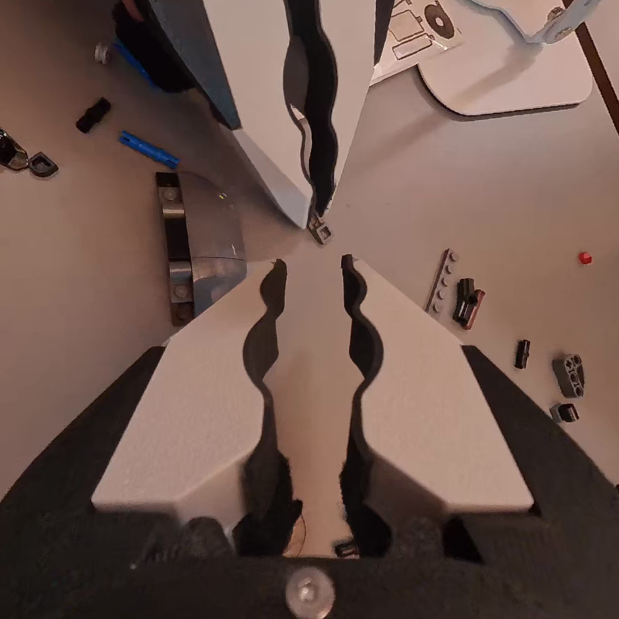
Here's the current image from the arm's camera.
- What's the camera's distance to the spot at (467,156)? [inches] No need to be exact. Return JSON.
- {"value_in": 10}
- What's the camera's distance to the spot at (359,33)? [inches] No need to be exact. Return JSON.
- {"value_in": 6}
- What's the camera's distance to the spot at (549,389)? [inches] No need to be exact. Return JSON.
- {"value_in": 9}
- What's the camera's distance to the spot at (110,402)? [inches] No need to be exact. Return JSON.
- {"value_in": 3}
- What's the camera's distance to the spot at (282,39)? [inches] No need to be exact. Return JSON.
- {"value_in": 5}
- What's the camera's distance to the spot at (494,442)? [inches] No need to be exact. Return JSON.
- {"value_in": 3}
